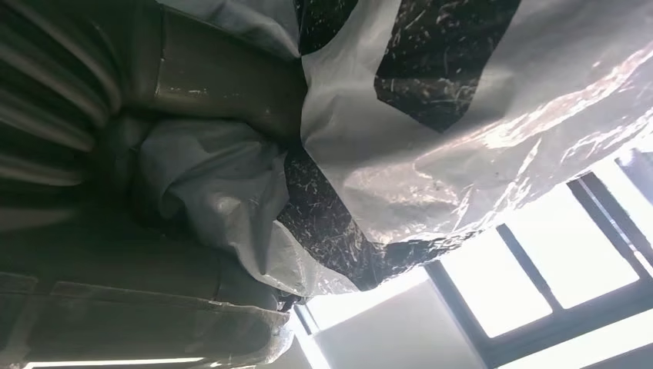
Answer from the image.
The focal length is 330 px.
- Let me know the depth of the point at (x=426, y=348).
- 2.61 m
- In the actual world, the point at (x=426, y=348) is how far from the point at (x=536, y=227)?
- 1.28 m
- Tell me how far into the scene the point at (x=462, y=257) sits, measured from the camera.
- 2.71 m
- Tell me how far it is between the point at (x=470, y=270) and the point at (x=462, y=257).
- 0.11 m
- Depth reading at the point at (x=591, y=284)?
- 2.37 m
